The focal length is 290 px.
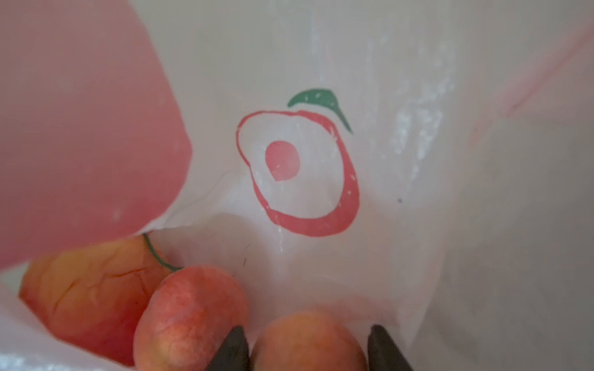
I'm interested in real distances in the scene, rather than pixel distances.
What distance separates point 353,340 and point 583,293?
0.076 metres

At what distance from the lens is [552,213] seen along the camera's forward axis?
9.6cm

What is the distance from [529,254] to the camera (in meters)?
0.097

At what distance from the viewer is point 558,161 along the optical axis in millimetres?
98

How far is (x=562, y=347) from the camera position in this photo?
0.297 feet

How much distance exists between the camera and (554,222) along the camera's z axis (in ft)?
0.314

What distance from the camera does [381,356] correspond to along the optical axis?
0.079 metres

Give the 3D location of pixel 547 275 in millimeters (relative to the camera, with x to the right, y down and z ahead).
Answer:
(83, 28, 94)

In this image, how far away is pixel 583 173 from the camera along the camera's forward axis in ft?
0.312

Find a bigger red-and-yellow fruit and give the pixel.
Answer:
(86, 283)

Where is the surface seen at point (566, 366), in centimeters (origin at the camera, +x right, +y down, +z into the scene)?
(8.5, 5.3, 9.0)

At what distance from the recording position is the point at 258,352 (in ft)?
0.276
